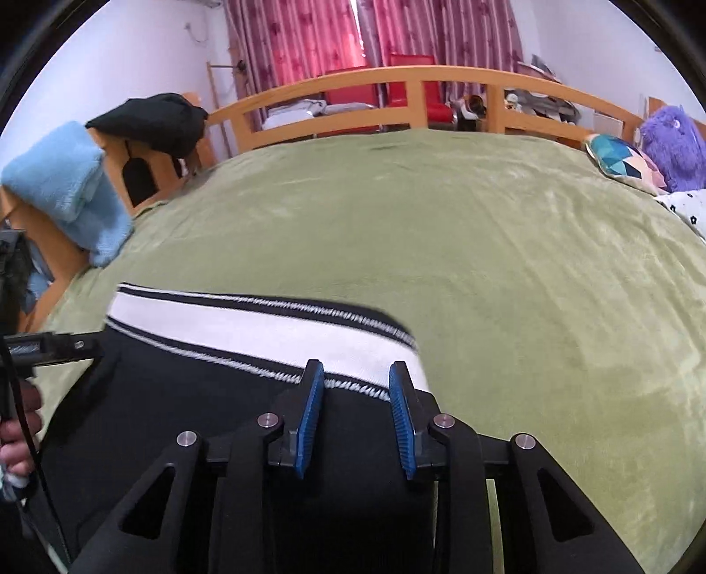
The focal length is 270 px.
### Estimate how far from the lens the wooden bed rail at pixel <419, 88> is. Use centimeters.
67.9 cm.

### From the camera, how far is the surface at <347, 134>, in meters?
0.846 m.

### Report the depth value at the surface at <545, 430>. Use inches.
5.0 in.

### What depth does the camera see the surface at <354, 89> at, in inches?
62.3 in.

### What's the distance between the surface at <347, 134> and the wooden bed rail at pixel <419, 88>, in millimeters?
309 mm.

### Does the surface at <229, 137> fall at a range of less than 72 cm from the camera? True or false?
False.

